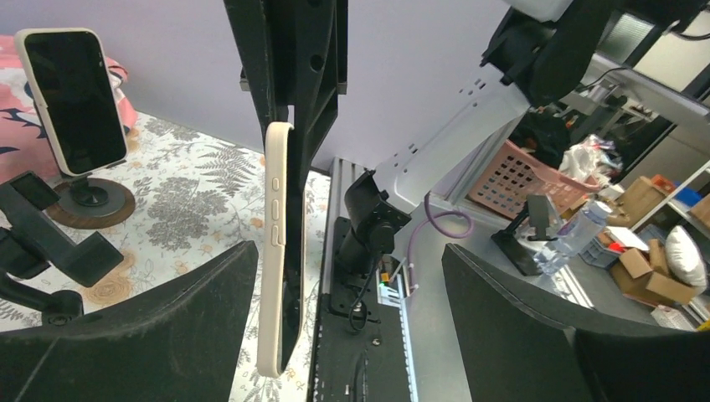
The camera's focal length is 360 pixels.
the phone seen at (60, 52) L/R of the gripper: left
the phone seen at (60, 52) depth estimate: 0.355 m
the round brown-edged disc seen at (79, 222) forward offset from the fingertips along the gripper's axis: 0.178 m
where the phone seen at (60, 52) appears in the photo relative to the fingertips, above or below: above
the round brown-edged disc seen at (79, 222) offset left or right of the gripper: left by 0.332 m
